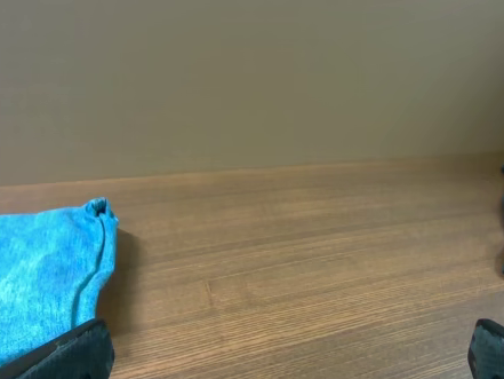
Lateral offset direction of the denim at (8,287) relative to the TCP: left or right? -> Left, as far as I can tell.
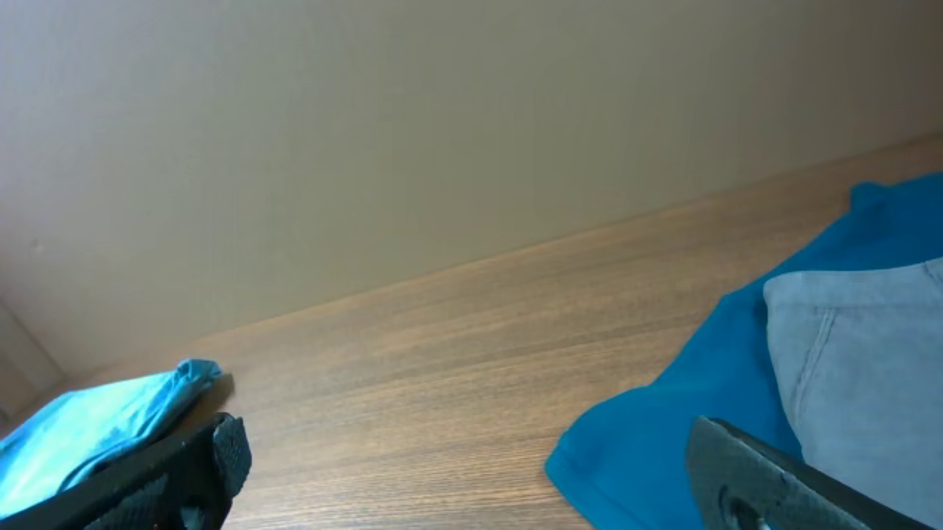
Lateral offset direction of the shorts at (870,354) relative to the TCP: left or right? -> Right, as far as I can tell.
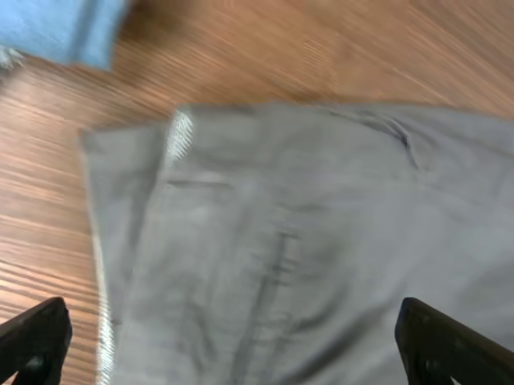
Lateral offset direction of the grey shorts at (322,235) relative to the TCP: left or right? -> Right, as far as I can tell.
